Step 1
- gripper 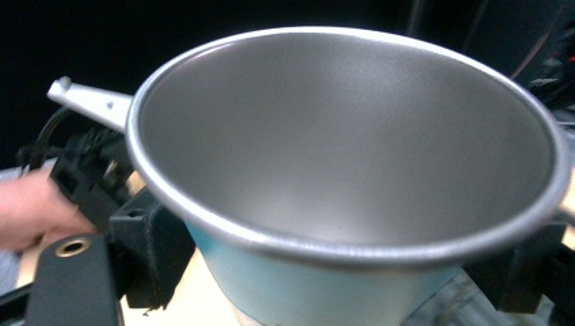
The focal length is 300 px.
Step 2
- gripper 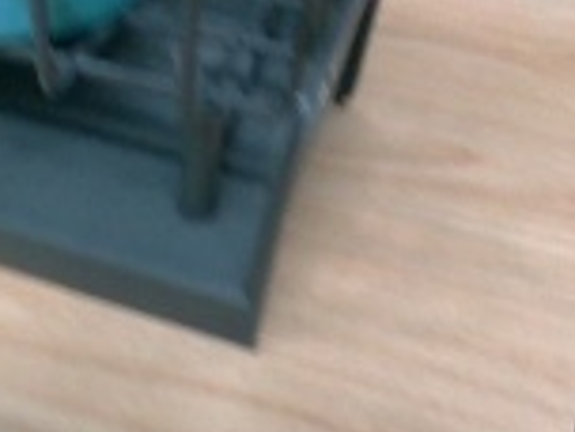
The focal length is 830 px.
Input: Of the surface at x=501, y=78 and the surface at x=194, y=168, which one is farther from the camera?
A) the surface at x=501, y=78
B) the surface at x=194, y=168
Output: A) the surface at x=501, y=78
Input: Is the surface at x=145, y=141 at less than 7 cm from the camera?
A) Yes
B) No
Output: B) No
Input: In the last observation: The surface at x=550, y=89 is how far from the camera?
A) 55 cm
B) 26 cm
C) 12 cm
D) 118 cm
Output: B) 26 cm
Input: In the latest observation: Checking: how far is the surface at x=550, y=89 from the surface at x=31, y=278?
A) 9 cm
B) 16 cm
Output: B) 16 cm
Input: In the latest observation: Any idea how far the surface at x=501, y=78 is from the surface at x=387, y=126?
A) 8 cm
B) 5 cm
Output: B) 5 cm
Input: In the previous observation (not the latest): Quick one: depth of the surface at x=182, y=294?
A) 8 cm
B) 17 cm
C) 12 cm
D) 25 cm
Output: D) 25 cm
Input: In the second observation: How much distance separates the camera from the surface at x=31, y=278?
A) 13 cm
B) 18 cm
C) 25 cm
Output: B) 18 cm
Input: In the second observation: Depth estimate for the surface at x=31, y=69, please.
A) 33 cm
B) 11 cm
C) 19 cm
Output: C) 19 cm
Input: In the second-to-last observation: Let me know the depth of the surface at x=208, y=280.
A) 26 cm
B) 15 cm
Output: A) 26 cm
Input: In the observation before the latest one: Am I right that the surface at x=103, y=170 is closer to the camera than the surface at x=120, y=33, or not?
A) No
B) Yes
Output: B) Yes
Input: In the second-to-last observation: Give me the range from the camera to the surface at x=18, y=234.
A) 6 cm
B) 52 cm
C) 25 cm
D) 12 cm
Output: C) 25 cm
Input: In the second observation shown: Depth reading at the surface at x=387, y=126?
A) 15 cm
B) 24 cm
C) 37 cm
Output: B) 24 cm
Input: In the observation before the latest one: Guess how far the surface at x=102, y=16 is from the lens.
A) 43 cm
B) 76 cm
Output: A) 43 cm
